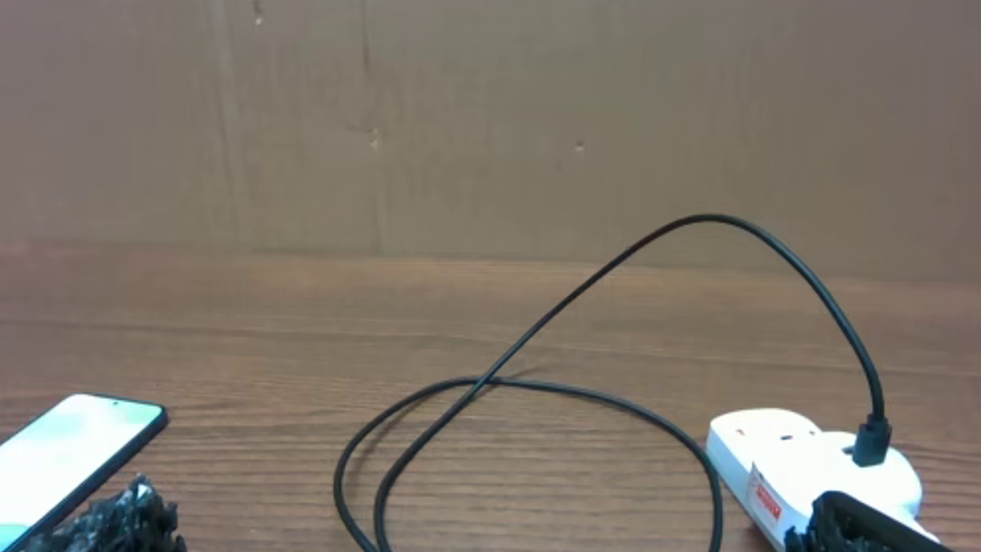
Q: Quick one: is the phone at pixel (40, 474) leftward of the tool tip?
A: yes
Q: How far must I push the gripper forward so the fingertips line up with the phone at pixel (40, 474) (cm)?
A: Around 20.3 cm forward.
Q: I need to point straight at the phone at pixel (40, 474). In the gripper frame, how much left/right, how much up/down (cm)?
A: It's 25.4 cm left and 16.9 cm down.
